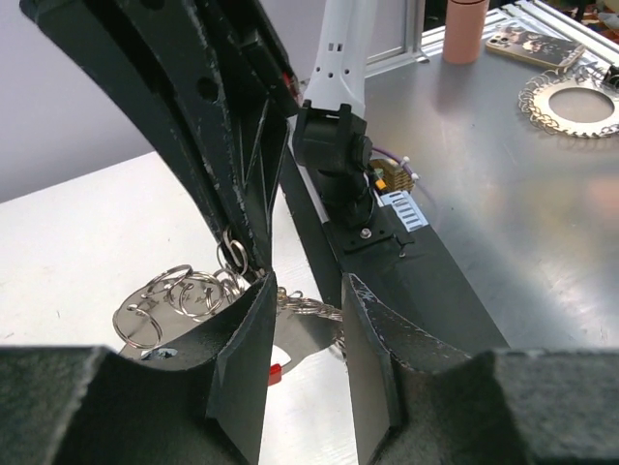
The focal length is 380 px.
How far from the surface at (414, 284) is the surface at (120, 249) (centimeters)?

About 41.8 cm, straight-line.

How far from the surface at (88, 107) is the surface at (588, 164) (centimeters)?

About 78.0 cm, straight-line.

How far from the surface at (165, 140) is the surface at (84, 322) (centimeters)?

About 43.3 cm, straight-line.

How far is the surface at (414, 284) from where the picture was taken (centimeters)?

Roughly 45.0 cm from the viewpoint.

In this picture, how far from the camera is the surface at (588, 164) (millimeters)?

515 mm from the camera.

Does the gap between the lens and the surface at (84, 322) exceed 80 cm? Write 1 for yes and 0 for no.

0

